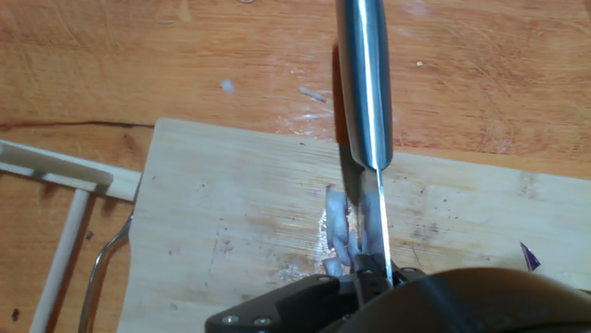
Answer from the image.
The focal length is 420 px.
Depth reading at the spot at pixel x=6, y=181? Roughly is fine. 29 centimetres
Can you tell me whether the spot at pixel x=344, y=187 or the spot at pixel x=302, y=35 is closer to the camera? the spot at pixel x=344, y=187
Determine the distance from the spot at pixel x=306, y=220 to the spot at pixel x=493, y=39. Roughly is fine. 18 centimetres
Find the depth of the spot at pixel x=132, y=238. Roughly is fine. 26 centimetres
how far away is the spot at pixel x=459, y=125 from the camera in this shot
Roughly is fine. 28 centimetres
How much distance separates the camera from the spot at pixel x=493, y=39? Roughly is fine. 29 centimetres
